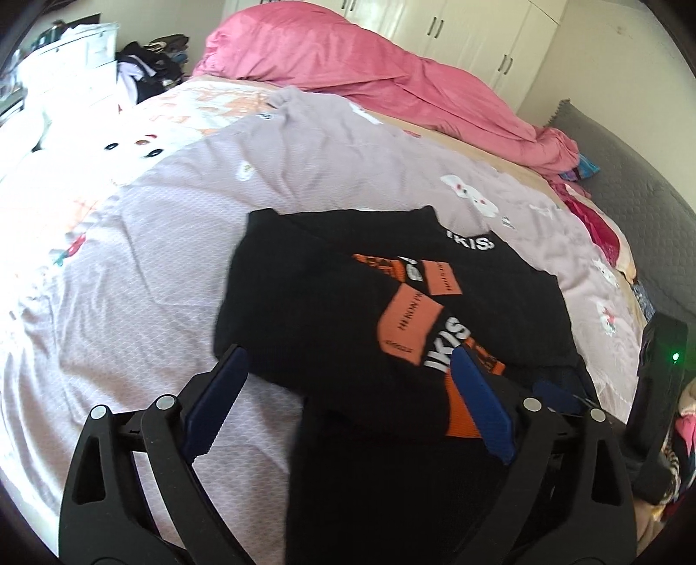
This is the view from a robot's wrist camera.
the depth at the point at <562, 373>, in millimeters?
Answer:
~245 millimeters
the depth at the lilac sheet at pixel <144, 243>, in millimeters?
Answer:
~208 millimeters
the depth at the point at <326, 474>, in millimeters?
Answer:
~130 millimeters
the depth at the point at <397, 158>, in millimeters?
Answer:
~444 millimeters
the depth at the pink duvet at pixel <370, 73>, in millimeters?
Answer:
~679 millimeters
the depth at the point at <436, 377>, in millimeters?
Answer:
~190 millimeters
